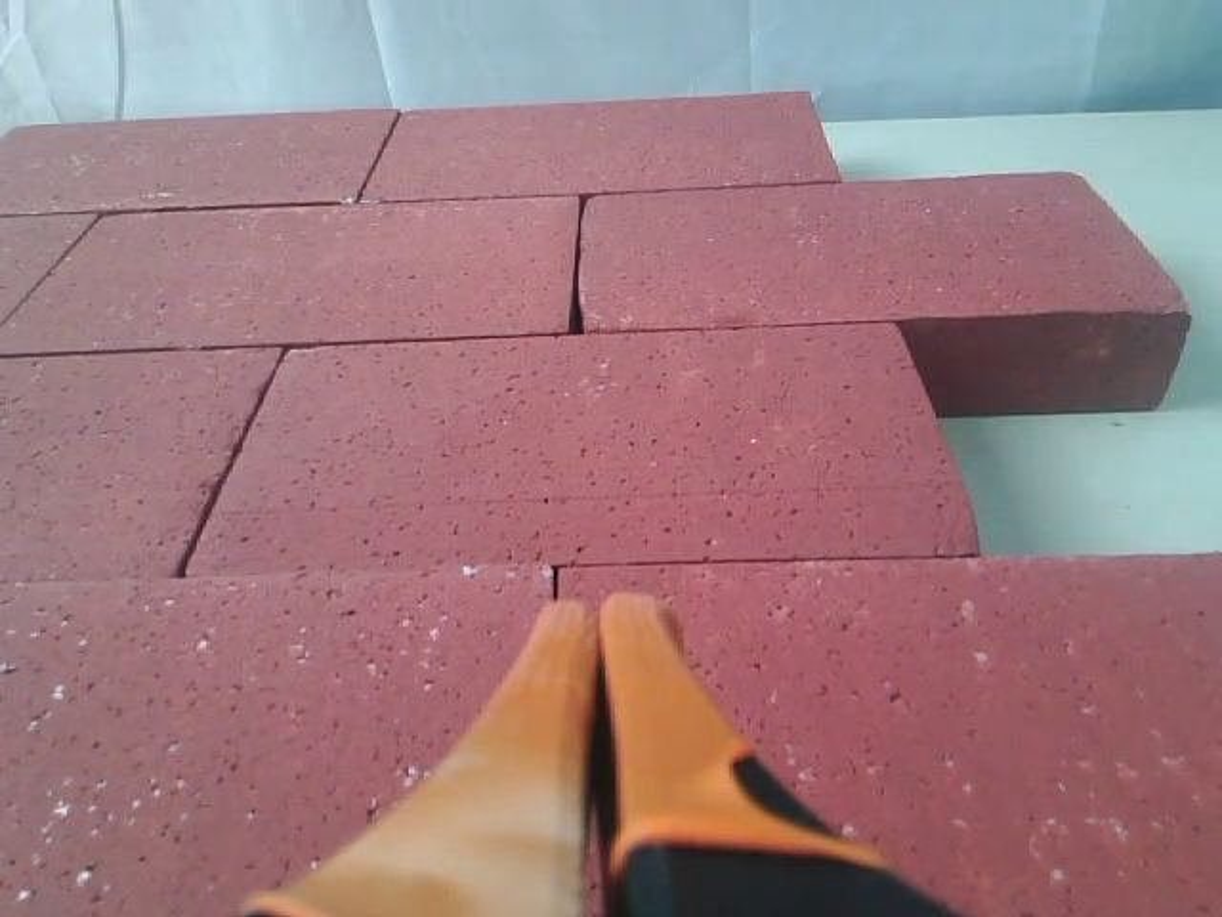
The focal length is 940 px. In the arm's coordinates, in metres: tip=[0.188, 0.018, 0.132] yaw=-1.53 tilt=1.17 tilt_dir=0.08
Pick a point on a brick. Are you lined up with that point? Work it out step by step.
Brick: pixel (1028, 300)
Spot straight below the gripper: below the image
Gap right in the image ≈ 0.156 m
Gap up in the image ≈ 0.231 m
Image right, in the arm's axes = (cos(yaw), sin(yaw)) = (cos(-1.53), sin(-1.53)) = (0.041, -0.999)
Image up, in the arm's axes = (-sin(yaw), cos(yaw)) = (0.999, 0.041)
Move = gap right × image right + gap up × image up = 0.156 × (0.041, -0.999) + 0.231 × (0.999, 0.041) = (0.237, -0.146) m
Goal = tip + move = (0.188, 0.018) + (0.237, -0.146) = (0.425, -0.128) m
Length of the move = √(0.237² + (-0.146)²) = 0.278 m
Lined up (within 0.02 m)? 0.278 ≥ 0.02, so no
